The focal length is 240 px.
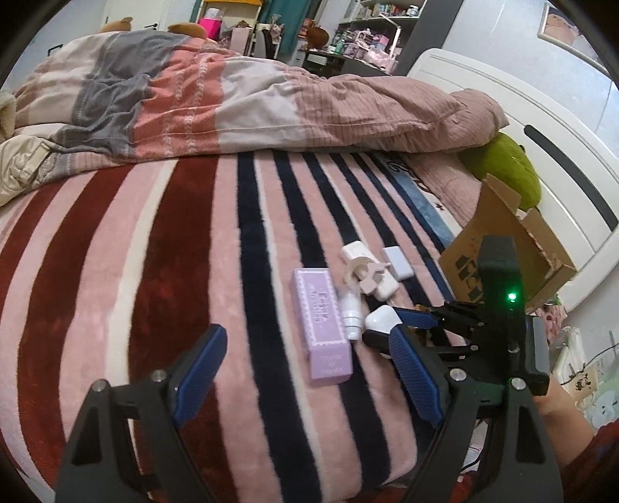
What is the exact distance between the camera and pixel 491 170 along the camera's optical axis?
0.548 metres

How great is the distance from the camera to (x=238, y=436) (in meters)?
0.135

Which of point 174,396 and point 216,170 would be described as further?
point 216,170

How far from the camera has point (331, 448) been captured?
0.485ft

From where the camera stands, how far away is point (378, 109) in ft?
1.427

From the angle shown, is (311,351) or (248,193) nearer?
(311,351)

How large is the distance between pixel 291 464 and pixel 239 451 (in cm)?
4.1

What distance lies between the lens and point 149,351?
151mm

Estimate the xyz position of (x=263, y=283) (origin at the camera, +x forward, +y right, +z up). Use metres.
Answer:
(0.235, -0.045, -0.021)

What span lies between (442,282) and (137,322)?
1.311 ft

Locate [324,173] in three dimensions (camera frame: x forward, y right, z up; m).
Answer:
(0.438, 0.031, 0.170)

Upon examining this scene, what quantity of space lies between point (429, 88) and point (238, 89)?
453 mm

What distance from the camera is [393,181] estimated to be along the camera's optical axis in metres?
0.526

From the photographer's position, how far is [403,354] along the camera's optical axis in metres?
0.100

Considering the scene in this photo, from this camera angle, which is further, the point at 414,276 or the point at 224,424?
the point at 414,276

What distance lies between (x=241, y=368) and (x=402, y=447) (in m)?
0.167

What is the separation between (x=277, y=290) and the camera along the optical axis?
235 millimetres

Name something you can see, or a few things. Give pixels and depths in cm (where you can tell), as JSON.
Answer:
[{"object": "rumpled duvet", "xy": [232, 105], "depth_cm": 33.4}, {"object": "purple box", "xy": [323, 329], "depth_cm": 19.5}, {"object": "open cardboard box", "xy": [465, 256], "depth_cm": 30.3}, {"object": "white headboard", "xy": [557, 155]}, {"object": "green plush", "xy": [507, 170]}]
